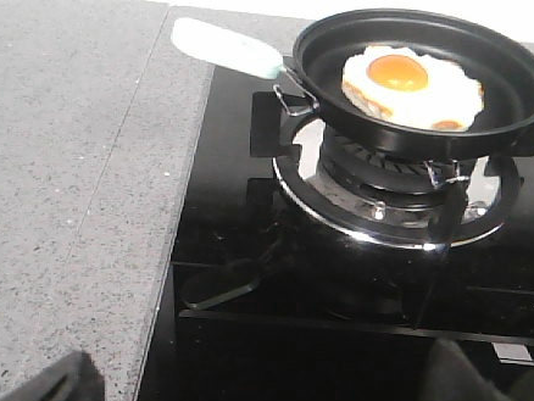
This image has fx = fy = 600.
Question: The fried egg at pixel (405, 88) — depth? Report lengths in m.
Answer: 0.384 m

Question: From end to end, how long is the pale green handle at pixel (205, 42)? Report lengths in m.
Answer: 0.064 m

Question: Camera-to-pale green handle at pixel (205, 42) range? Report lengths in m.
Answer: 0.322 m

